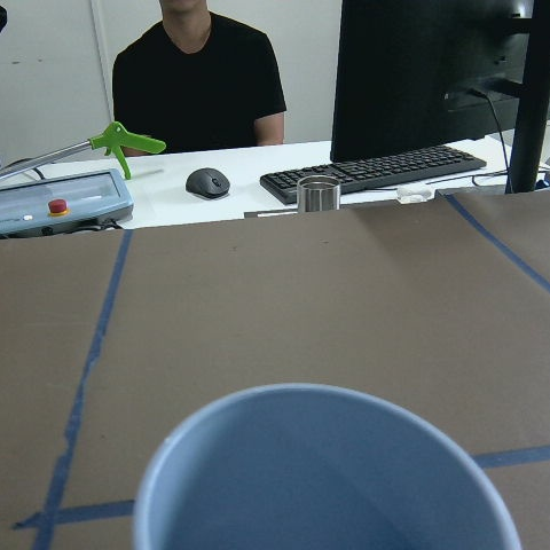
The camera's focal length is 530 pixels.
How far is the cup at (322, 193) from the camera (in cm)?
69.4
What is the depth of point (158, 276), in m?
0.53
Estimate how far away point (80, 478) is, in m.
0.32
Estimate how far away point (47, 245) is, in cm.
60.9
